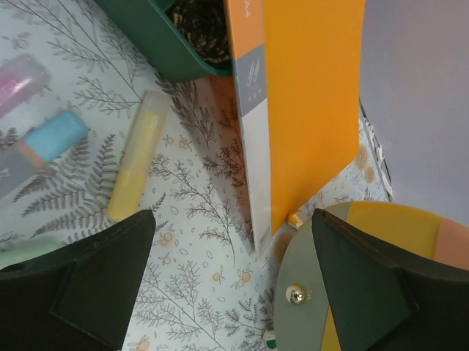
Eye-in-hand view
**Question:** After turning the image 90 degrees counterclockwise, is the blue-capped marker at (49, 140) above or below the yellow highlighter at (133, 175)?
**Answer:** below

**Question:** If the arm picks up objects in order from the right of the image to the left, which does it grab first, the blue-capped marker at (49, 140) or the yellow highlighter at (133, 175)?
**Answer:** the yellow highlighter

